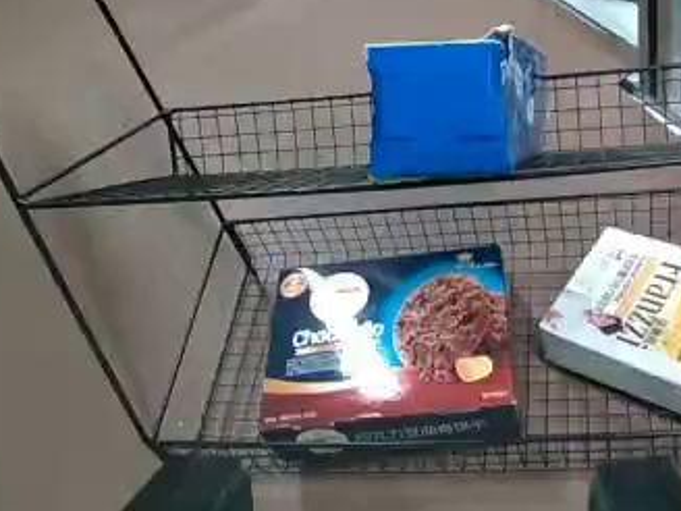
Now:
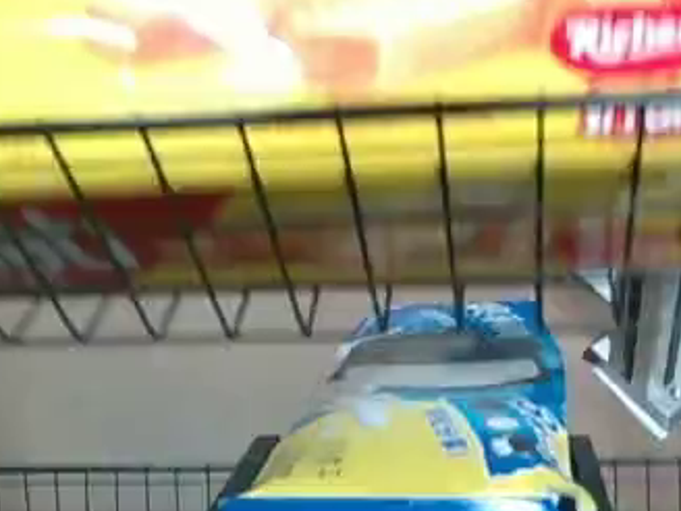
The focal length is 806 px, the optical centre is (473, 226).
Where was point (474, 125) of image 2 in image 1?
out of view
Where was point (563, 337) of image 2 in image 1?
[604, 75]
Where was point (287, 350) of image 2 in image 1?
hidden
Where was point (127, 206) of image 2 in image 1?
out of view
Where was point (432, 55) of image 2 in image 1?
out of view
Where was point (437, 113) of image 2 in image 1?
out of view
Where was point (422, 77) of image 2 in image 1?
out of view
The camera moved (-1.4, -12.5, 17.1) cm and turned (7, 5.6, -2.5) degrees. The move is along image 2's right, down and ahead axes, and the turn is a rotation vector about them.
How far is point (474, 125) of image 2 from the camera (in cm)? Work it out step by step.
In image 1: out of view, so can't triangulate
Estimated depth ~ 10.7 cm
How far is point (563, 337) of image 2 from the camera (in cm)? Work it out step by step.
In image 1: (604, 75)
Lens distortion: small
Corrected for the turn = (604, 75) rotated by (-7, -5.6, 2.5) degrees = (527, 180)
Parallax in y = 180 - 337 = -157 px
Pixels from centre = 180 - 226 = -46 px
Depth = (focal length * move down - pixels from centre * move ahead) / parallax = (806 * (-12.5) - (-46) * 17.1) / (-157) = (-10075 - (-786.6)) / (-157) = -9288.4 / (-157) = 59.2 cm
